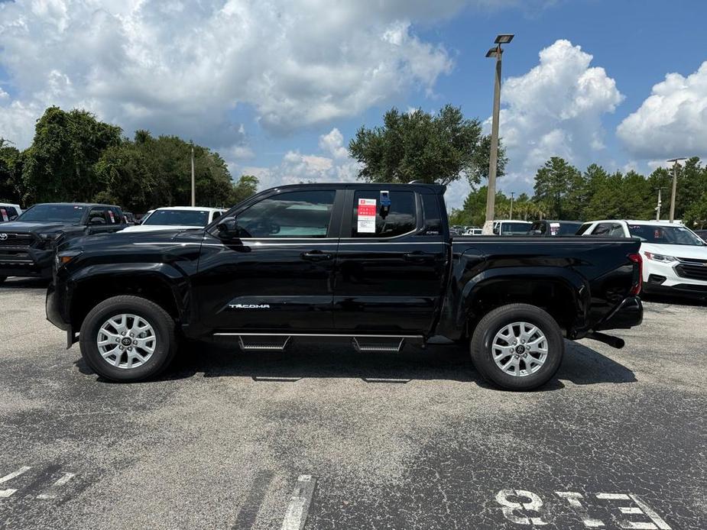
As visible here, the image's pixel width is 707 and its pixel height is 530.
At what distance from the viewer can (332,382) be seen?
4.59 m

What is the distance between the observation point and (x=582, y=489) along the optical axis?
2.81 m

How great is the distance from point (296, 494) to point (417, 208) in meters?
2.78

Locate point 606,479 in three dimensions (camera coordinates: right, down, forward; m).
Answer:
(1.58, 1.35, 2.93)

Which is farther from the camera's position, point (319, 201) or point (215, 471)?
point (319, 201)

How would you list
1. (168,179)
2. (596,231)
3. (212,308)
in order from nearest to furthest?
(212,308)
(596,231)
(168,179)

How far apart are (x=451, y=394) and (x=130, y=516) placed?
2.78 m

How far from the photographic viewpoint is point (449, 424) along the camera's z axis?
145 inches

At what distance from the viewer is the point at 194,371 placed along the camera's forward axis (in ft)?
16.1

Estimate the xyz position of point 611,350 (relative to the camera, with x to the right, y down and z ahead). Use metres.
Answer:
(3.26, 1.08, 5.94)

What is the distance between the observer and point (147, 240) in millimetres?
4457

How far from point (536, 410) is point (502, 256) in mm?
1370

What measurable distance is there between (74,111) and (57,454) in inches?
1492

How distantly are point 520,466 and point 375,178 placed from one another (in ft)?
93.6

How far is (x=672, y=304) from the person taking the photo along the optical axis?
9680mm

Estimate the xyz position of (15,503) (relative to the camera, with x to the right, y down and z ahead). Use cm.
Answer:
(-188, 133, 261)

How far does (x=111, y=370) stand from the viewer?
14.5ft

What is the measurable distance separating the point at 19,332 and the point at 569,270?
6.84m

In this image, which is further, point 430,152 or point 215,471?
point 430,152

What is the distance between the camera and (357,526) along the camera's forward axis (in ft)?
8.07

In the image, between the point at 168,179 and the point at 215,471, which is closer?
the point at 215,471

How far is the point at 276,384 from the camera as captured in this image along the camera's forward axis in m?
4.53

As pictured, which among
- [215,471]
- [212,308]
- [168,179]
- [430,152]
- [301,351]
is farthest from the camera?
[168,179]
